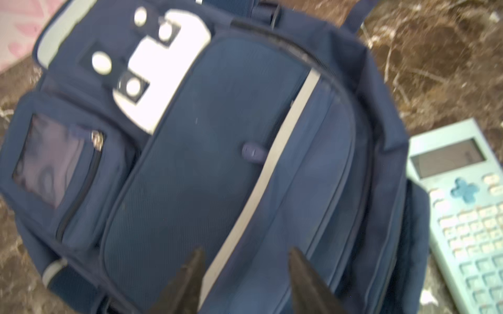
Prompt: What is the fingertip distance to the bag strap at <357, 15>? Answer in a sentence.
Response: The straight-line distance between the gripper tips and the bag strap at <357, 15> is 11.5 inches.

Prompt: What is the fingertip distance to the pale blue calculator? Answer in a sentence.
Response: The straight-line distance between the gripper tips and the pale blue calculator is 8.6 inches.

